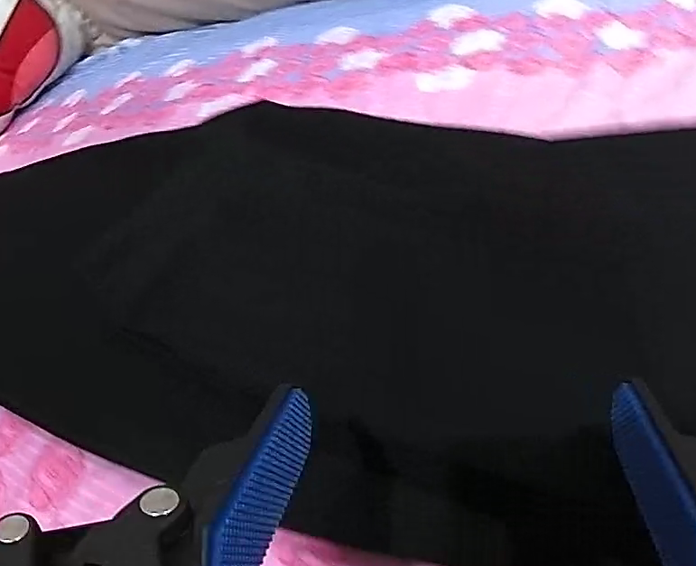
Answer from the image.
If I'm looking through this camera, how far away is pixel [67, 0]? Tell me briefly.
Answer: Roughly 25.6 inches.
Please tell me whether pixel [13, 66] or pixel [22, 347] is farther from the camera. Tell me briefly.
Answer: The farther one is pixel [13, 66].
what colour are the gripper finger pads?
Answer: The finger pads are blue.
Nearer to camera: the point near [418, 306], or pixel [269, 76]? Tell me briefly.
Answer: The point near [418, 306] is nearer.
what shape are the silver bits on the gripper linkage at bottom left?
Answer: They're round, like small discs.
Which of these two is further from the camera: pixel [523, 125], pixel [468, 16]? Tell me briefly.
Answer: Pixel [468, 16], it's more distant.
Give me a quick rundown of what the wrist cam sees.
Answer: A large piece of black fabric, possibly a garment, is spread across a pink, white and blue patterned cover that looks like bedding. Two blue ribbed gripper fingers come in from the bottom, held open over the fabric. Part of a red and white item and something beige are visible at the top left.
